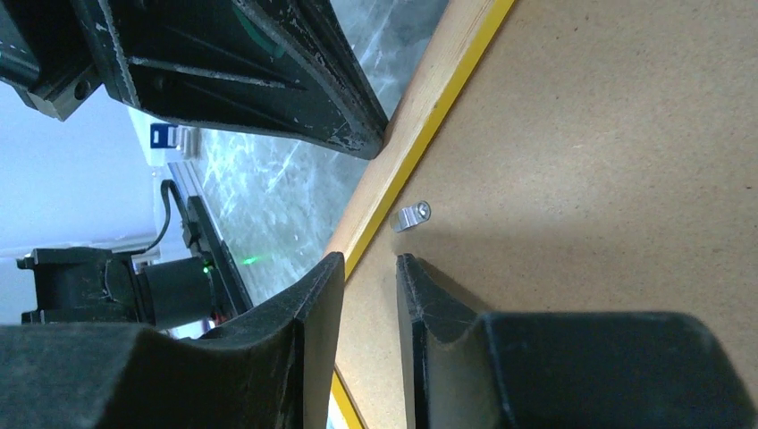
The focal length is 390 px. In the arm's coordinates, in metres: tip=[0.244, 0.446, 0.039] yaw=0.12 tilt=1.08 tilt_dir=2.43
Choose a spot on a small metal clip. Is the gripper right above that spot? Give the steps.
Small metal clip: pixel (411, 215)
Where the gripper would land: (398, 255)
Offset right in the picture ≈ 0.007 m
Offset up in the picture ≈ 0.017 m
Picture right, in the arm's axes = (cos(yaw), sin(yaw)) = (cos(0.12), sin(0.12)) = (0.993, 0.120)
Picture up, in the arm's axes = (-sin(yaw), cos(yaw)) = (-0.120, 0.993)
Move = offset right × picture right + offset up × picture up = 0.007 × (0.993, 0.120) + 0.017 × (-0.120, 0.993) = (0.005, 0.018) m
New position = tip + move = (0.244, 0.446) + (0.005, 0.018) = (0.249, 0.464) m
Length of the move = √(0.005² + 0.018²) = 0.019 m
Lined up (within 0.02 m)? 0.019 < 0.02, so yes
